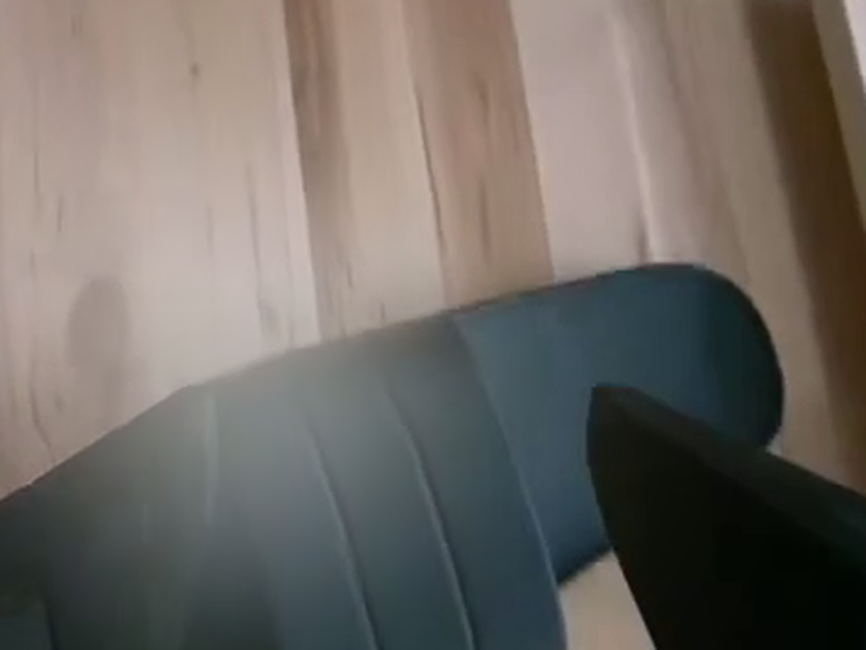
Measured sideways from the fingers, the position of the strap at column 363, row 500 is 0.5 centimeters to the left.
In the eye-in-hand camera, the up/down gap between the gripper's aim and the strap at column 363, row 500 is 6.1 centimeters down.
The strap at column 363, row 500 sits 19.1 centimeters from the camera.
